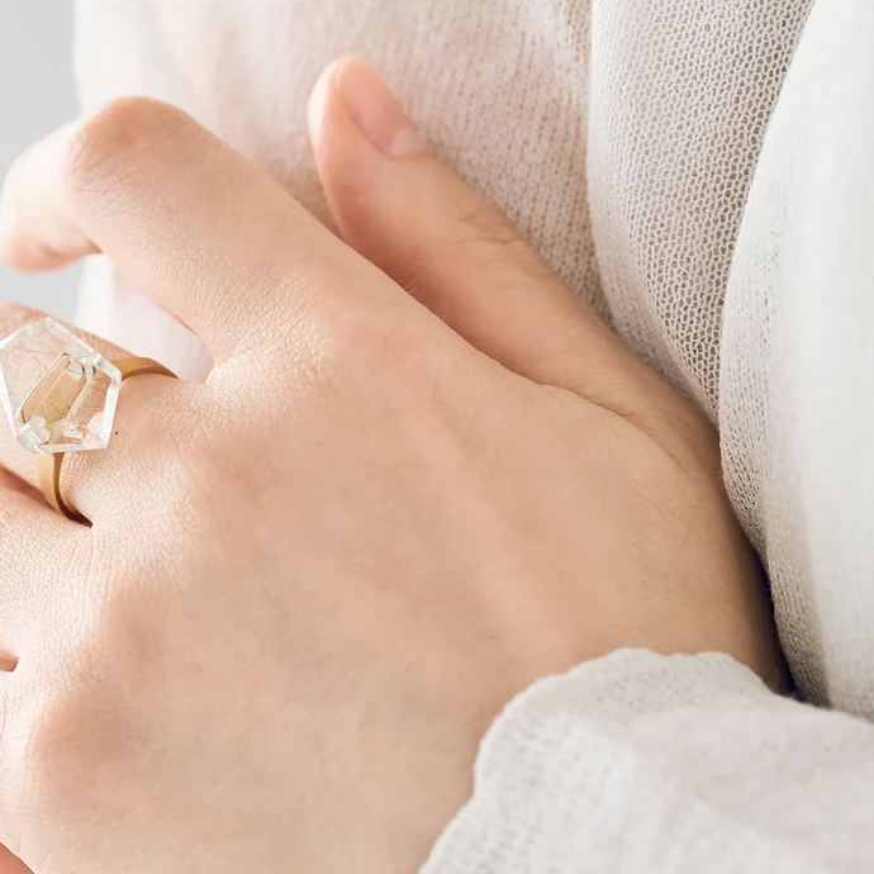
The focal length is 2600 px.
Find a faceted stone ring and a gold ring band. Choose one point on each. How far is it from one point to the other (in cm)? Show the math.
Faceted stone ring: at (58, 395), depth ≈ 25.5 cm
Gold ring band: at (55, 456), depth ≈ 25.6 cm
Offset across the image ≈ 0.6 cm
Depth offset = 25.6 - 25.5 = 0.1 cm
Distance = √(offset across the image² + depth offset²) = √(0.6² + 0.1²) = 0.6 cm
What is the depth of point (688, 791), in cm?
20.8
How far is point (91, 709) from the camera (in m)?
0.242
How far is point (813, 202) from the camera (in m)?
0.226
